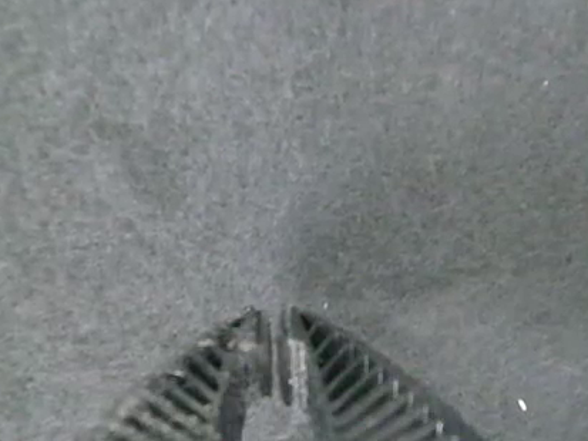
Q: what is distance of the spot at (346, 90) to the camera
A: 0.116 m
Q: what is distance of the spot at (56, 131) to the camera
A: 0.120 m
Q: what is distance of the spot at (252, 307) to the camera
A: 0.131 m
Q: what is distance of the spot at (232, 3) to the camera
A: 0.111 m
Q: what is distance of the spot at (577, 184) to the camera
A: 0.121 m
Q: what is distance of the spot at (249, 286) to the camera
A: 0.131 m
